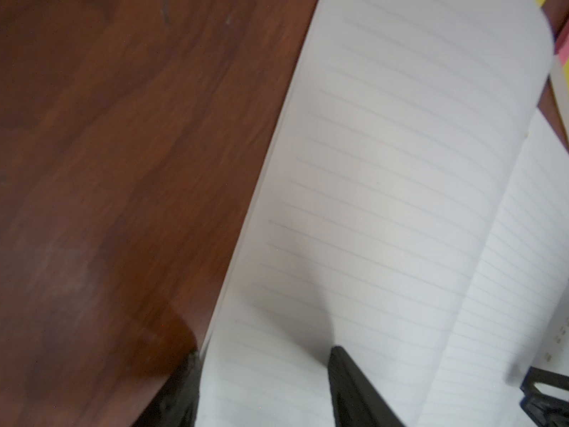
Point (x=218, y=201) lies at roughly 8.5 centimetres from the camera.
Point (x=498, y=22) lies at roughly 10.0 centimetres from the camera.
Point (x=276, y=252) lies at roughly 9.5 centimetres from the camera.
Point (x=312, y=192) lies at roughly 9.3 centimetres from the camera.
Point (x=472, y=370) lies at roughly 14.7 centimetres from the camera.
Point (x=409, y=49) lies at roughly 9.1 centimetres from the camera.
